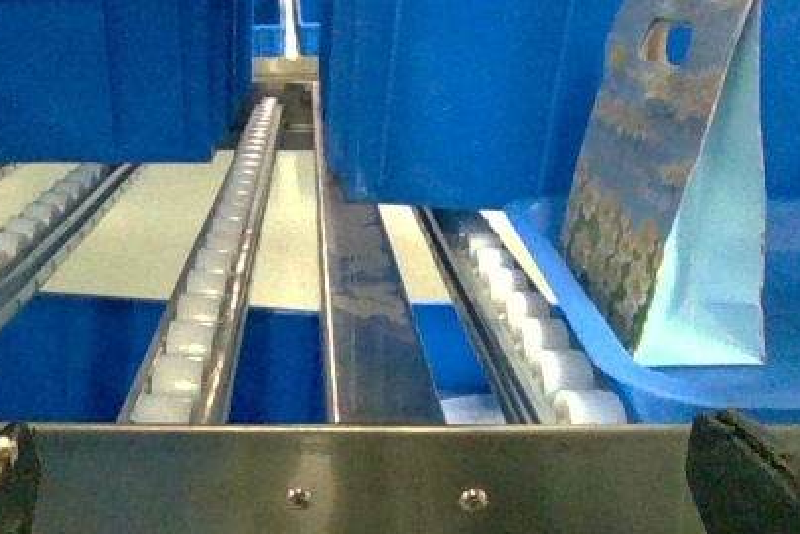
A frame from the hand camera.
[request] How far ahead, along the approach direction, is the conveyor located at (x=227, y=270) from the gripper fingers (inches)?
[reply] 12.9 in
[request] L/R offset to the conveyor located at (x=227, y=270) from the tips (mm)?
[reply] left: 53 mm
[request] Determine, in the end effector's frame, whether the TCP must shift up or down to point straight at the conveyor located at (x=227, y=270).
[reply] down
